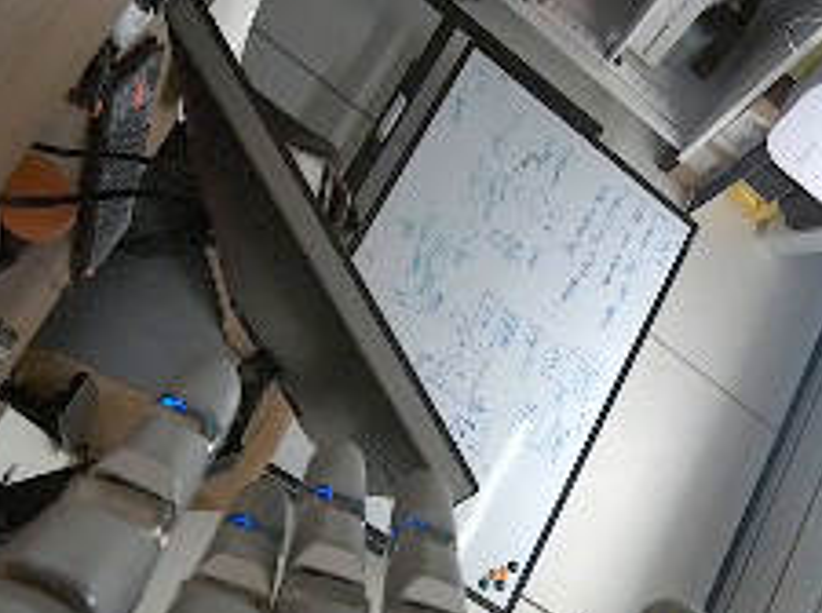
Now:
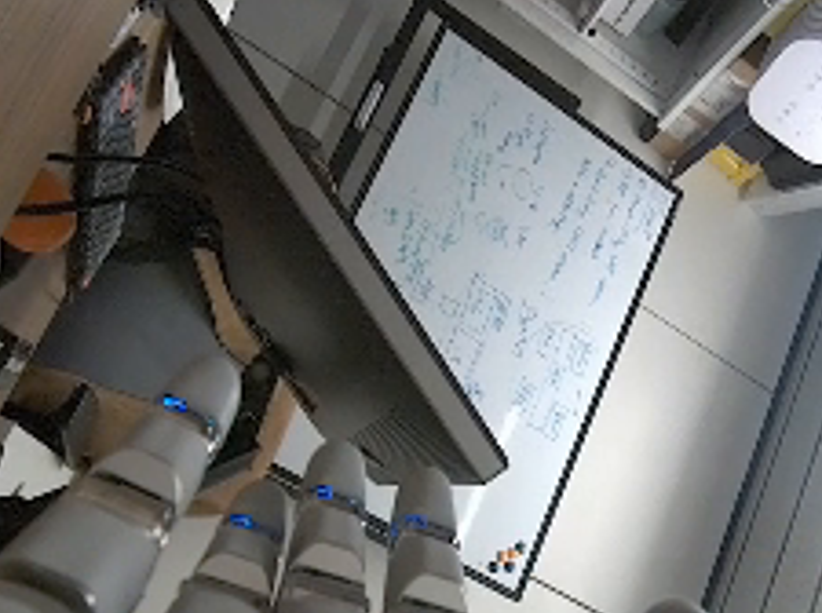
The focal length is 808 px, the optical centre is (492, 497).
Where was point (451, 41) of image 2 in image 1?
[477, 60]
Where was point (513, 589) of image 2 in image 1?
[502, 607]
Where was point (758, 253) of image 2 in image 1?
[771, 291]
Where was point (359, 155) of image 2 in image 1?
[379, 164]
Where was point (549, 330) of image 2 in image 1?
[556, 352]
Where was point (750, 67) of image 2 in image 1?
[772, 107]
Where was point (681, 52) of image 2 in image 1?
[706, 87]
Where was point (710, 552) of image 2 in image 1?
[708, 576]
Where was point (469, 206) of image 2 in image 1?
[484, 223]
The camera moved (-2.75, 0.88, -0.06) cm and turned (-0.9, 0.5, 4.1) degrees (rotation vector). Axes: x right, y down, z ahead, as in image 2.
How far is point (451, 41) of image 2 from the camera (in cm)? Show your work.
In image 1: (477, 60)
Lens distortion: small, but non-square pixels can throw off triangulation
Depth ~ 215.5 cm
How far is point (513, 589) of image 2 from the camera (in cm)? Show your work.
In image 1: (502, 607)
Lens distortion: small, but non-square pixels can throw off triangulation
Depth ~ 214.8 cm
